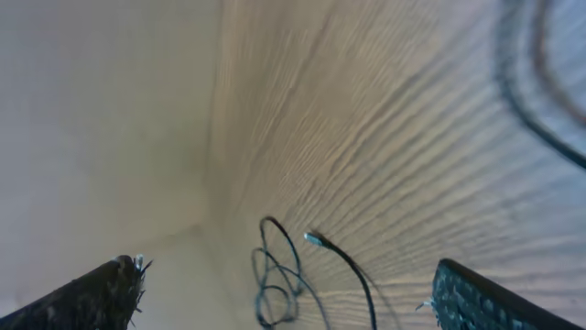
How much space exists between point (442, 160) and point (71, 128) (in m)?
0.511

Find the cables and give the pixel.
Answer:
(278, 274)

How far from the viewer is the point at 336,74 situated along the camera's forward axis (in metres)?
0.244

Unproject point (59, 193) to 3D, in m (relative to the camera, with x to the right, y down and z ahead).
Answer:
(-0.472, 0.063, 0.603)

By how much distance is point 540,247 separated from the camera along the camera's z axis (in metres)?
0.155

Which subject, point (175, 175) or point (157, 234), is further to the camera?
point (157, 234)

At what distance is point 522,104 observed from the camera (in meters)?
0.141

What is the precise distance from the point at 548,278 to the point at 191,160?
705mm

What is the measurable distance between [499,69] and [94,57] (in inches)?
16.45

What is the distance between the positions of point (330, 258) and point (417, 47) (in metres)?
0.260

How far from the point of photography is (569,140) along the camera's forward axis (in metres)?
0.130

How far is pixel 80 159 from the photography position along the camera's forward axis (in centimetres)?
52.8

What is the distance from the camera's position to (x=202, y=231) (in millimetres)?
1213

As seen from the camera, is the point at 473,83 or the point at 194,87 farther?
the point at 194,87

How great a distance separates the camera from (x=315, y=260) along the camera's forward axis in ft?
1.291

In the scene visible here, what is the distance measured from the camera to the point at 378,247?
0.884 feet

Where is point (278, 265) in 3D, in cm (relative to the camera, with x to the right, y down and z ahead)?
(-2.0, 18.1, 52.6)
